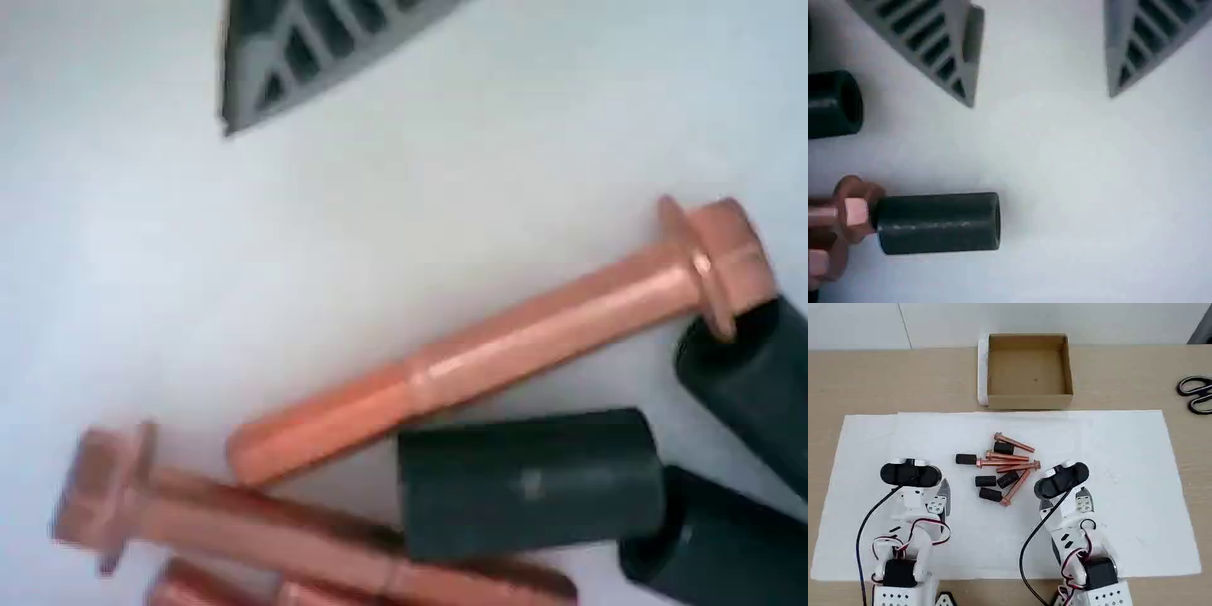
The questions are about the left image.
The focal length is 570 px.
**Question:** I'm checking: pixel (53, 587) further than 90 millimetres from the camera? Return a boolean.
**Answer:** true

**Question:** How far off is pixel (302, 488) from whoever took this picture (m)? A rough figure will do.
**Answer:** 0.15 metres

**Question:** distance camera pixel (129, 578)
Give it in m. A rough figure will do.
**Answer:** 0.14 metres

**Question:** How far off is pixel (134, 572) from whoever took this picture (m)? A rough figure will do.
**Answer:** 0.14 metres

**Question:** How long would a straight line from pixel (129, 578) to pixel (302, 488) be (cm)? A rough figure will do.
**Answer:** 5 centimetres

